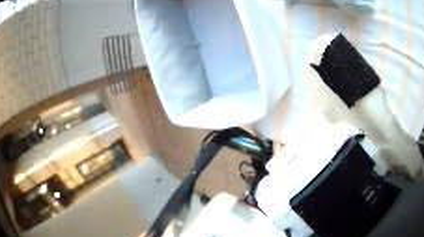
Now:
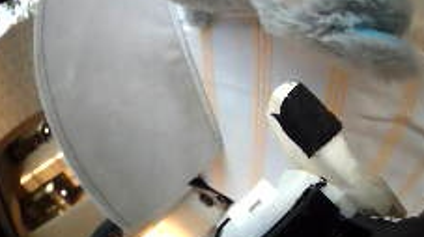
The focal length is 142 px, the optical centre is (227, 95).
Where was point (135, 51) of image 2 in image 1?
[259, 5]
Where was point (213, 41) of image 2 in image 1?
[295, 11]
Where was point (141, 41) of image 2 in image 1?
[259, 2]
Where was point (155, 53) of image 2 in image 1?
[265, 11]
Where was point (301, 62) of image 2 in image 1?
[339, 21]
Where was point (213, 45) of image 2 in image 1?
[295, 13]
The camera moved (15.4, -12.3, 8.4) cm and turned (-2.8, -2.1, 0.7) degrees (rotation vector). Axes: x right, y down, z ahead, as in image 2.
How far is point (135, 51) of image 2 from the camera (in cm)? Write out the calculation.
Match in image 1: (259, 5)
Lens distortion: too large to triangulate
Estimated depth: about 12.4 cm
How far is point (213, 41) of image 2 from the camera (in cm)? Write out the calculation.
Match in image 1: (295, 11)
Lens distortion: too large to triangulate
Estimated depth: about 14.3 cm
